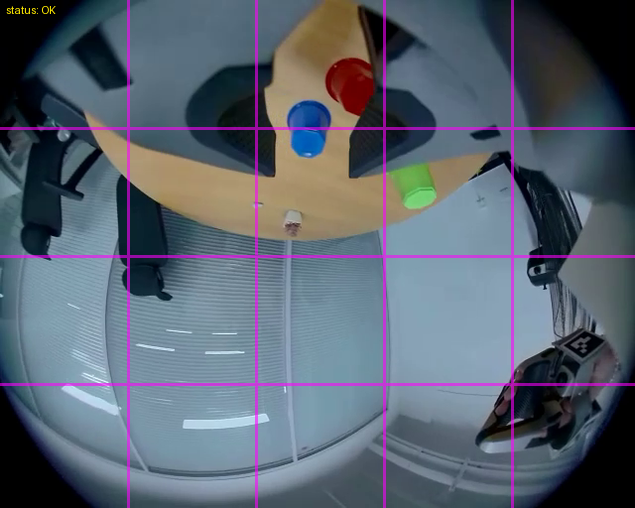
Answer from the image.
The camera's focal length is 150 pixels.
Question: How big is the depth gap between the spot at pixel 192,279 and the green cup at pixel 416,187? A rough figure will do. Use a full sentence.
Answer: How much farther the spot at pixel 192,279 is than the green cup at pixel 416,187 from the camera: 51 cm.

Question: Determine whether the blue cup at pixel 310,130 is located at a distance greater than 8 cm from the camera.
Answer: Yes.

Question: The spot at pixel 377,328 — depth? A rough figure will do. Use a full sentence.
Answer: The distance from the camera to the spot at pixel 377,328 comes out to 128 cm.

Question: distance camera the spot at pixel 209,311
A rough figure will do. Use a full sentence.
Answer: Looking through the camera, the spot at pixel 209,311 is about 68 cm away.

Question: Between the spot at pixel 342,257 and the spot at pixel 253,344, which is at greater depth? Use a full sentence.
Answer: Between the spot at pixel 342,257 and the spot at pixel 253,344, the one lying at greater depth is the spot at pixel 342,257.

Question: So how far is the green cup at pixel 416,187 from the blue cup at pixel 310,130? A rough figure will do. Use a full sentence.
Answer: Measured in 3D, the distance from the green cup at pixel 416,187 to the blue cup at pixel 310,130 is 16 cm.

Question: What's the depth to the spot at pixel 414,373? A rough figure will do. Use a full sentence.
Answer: Seen from the camera, the spot at pixel 414,373 lies at a depth of 112 cm.

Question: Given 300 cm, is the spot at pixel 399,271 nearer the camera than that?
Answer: Yes.

